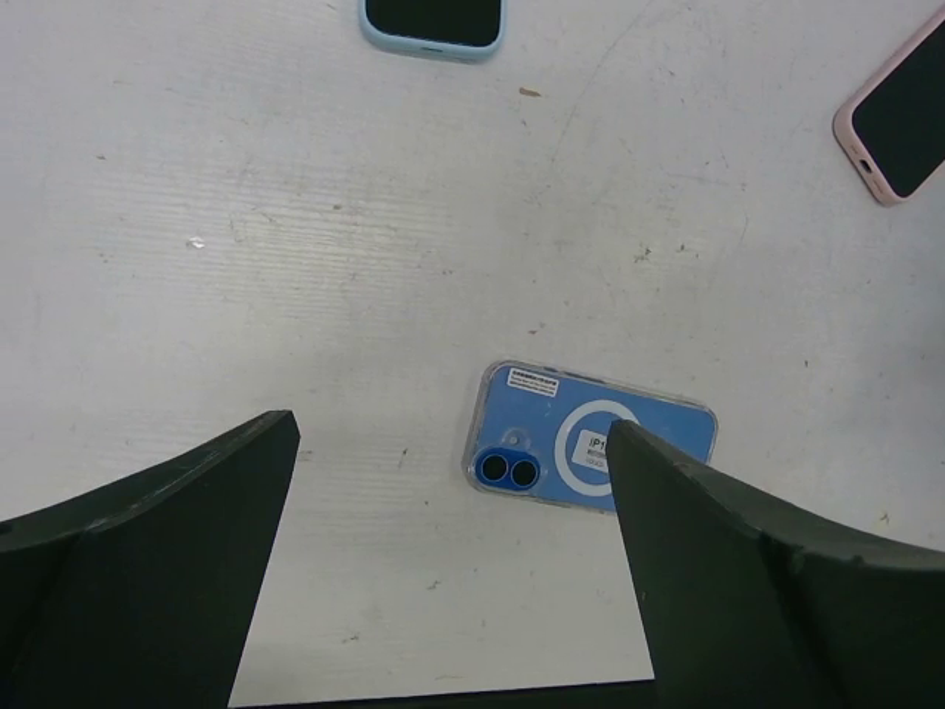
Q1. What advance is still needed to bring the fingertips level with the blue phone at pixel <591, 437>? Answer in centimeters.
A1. 9.5

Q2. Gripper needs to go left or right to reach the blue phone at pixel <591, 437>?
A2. right

